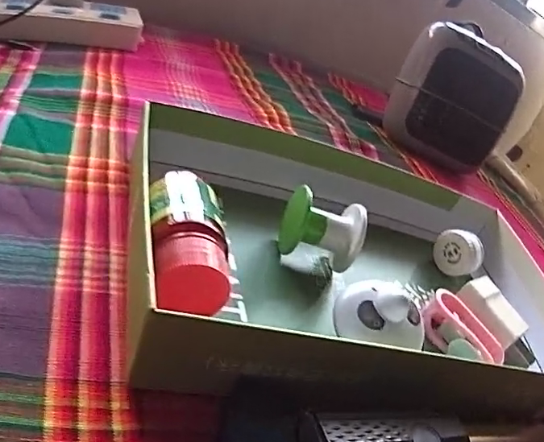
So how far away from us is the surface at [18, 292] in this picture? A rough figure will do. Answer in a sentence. It's about 16 centimeters away.
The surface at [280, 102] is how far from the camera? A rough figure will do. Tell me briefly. 43 centimeters, roughly.
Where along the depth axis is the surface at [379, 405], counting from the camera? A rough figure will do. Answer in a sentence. I'd say 17 centimeters.
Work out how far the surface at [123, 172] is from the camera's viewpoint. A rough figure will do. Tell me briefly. Roughly 24 centimeters.
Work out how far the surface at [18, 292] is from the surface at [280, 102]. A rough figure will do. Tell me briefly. 31 centimeters
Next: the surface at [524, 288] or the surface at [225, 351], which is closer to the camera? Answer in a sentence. The surface at [225, 351] is closest.
